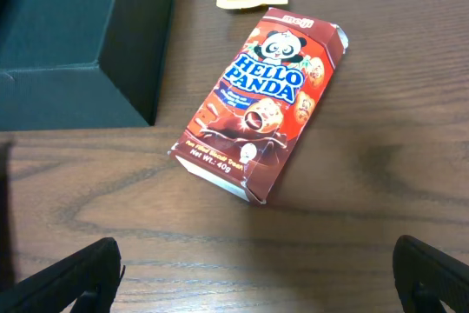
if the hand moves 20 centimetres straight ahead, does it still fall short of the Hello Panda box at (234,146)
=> no
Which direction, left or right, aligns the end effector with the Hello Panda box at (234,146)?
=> left
